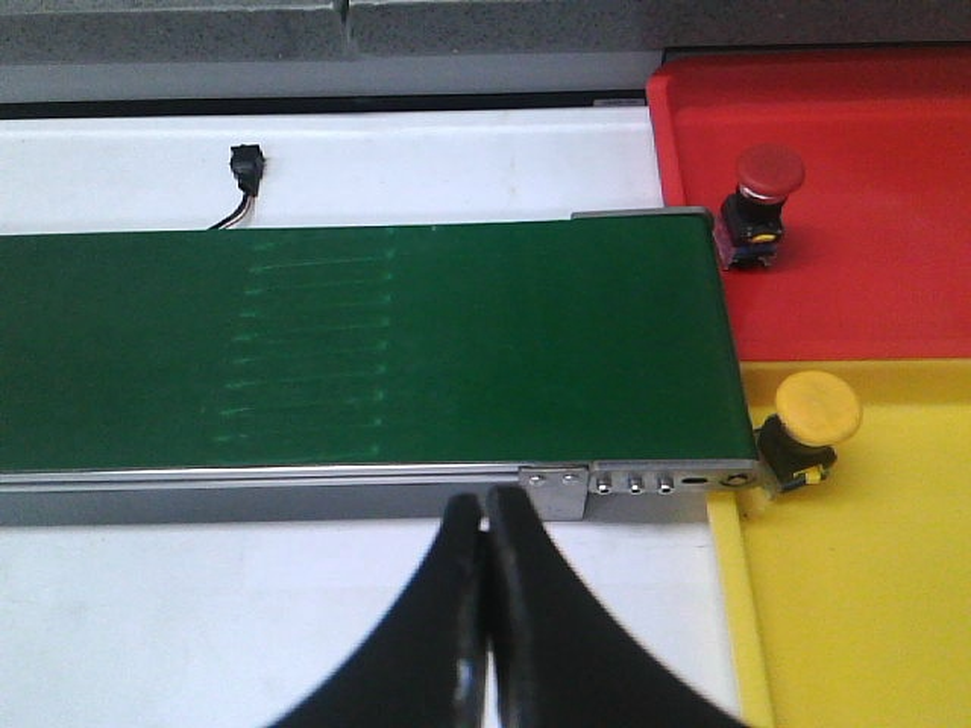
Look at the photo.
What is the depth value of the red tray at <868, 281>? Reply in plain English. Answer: About 47.2 cm.
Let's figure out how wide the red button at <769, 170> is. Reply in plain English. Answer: Approximately 3.6 cm.
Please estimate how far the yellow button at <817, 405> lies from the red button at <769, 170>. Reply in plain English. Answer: Best guess: 14.8 cm.
